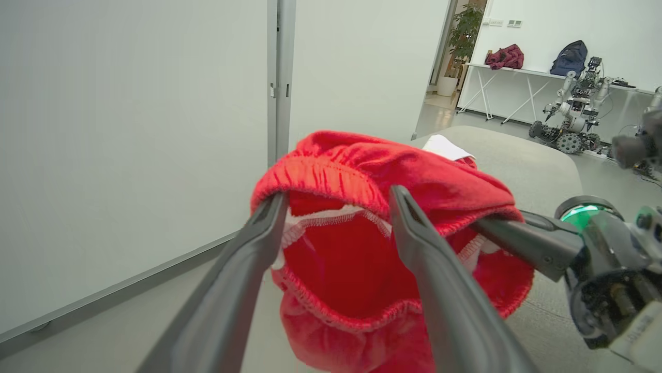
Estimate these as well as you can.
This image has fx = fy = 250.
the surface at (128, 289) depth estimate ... 61.3 cm
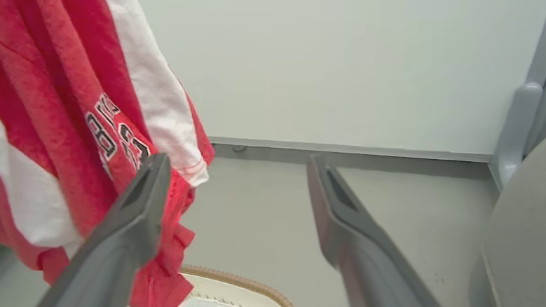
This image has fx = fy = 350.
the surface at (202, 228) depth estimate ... 71.3 cm
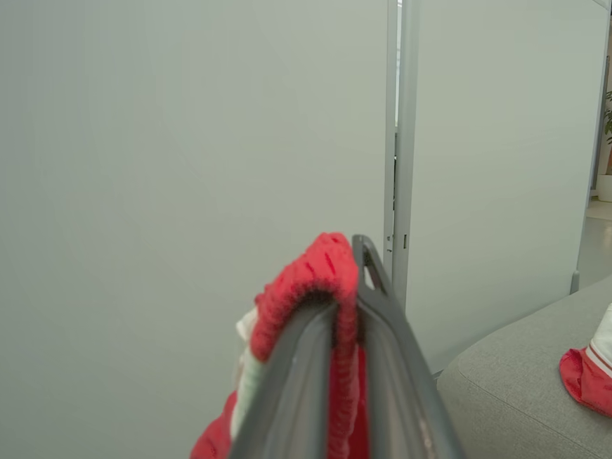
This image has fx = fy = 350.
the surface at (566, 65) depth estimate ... 98.0 cm
